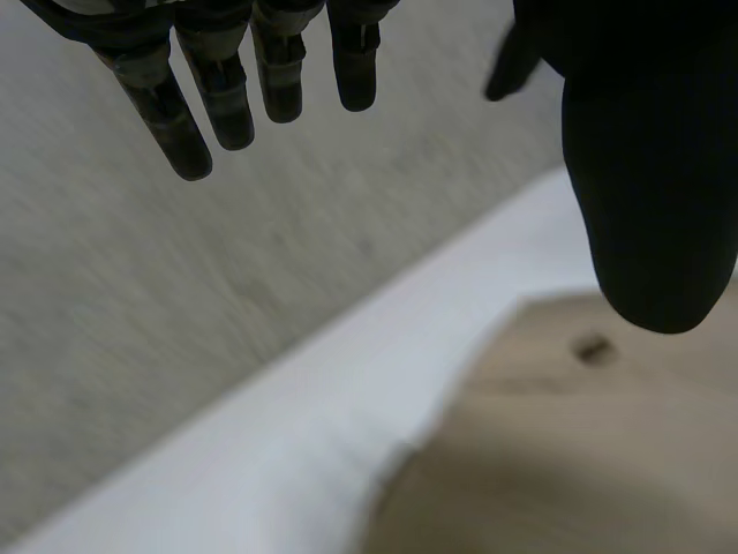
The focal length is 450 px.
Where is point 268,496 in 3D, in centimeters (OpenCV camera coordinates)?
(-7.8, 16.5, 34.5)

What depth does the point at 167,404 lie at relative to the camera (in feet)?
1.869

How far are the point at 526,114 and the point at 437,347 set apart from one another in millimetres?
603

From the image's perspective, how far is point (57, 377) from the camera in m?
0.513

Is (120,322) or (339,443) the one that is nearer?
(339,443)

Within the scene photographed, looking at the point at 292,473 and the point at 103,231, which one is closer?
the point at 292,473

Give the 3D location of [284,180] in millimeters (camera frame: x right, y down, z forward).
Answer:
(-120, -140, 633)

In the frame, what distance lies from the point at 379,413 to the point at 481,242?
379 millimetres

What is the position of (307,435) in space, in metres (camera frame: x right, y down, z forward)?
(-0.056, 0.138, 0.402)

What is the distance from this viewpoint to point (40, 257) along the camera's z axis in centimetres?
50.3

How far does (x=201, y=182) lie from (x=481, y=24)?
0.566 metres

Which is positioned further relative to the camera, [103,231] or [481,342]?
[103,231]

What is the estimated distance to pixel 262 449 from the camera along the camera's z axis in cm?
41.8

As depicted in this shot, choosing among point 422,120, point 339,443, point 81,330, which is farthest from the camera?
point 422,120

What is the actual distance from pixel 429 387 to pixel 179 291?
35.9cm

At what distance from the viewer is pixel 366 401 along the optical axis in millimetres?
407

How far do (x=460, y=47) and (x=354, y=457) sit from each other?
2.315 ft

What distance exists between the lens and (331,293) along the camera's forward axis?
0.672 m

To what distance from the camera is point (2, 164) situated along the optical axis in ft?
1.592

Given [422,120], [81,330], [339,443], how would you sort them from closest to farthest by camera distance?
[339,443]
[81,330]
[422,120]

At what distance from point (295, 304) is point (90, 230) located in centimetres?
26.8

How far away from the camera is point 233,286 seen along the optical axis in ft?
1.983

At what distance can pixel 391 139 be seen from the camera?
0.711 meters
